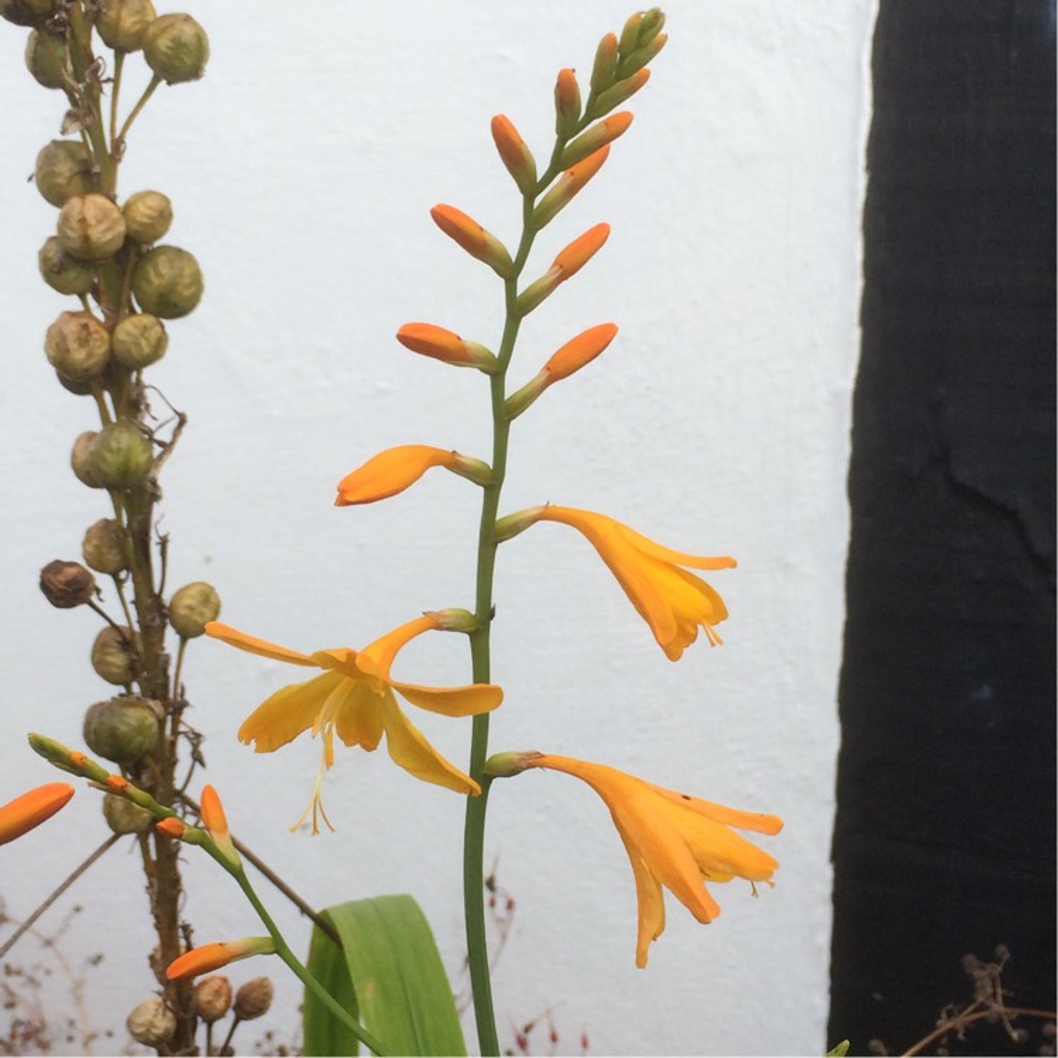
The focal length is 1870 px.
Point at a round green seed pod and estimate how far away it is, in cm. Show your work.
Position in the image: (167, 282)
Endpoints: (160, 246), (174, 319)
Size in pixels = sqrt((174 - 160)**2 + (319 - 246)**2) = 74 px
Actual size ~ 1.2 cm
Distance = focal length * actual size / size in pixels = 1870 * 1.2 / 74 = 30.3 cm
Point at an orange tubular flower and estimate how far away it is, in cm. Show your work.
Position in the image: (359, 707)
Endpoints: (206, 631), (494, 707)
Size in pixels = sqrt((494 - 206)**2 + (707 - 631)**2) = 298 px
Actual size ~ 4.4 cm
Distance = focal length * actual size / size in pixels = 1870 * 4.4 / 298 = 27.6 cm
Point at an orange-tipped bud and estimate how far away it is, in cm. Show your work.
Position in the image: (217, 957)
Endpoints: (165, 971), (271, 941)
Size in pixels = sqrt((271 - 165)**2 + (971 - 941)**2) = 110 px
Actual size ~ 1.5 cm
Distance = focal length * actual size / size in pixels = 1870 * 1.5 / 110 = 25.5 cm
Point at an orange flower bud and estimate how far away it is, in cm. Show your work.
Position in the image: (515, 154)
Endpoints: (497, 114), (532, 192)
Size in pixels = sqrt((532 - 497)**2 + (192 - 114)**2) = 85 px
Actual size ~ 1.3 cm
Distance = focal length * actual size / size in pixels = 1870 * 1.3 / 85 = 28.6 cm
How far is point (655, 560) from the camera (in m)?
0.283
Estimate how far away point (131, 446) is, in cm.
29.6
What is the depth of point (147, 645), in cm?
31.0
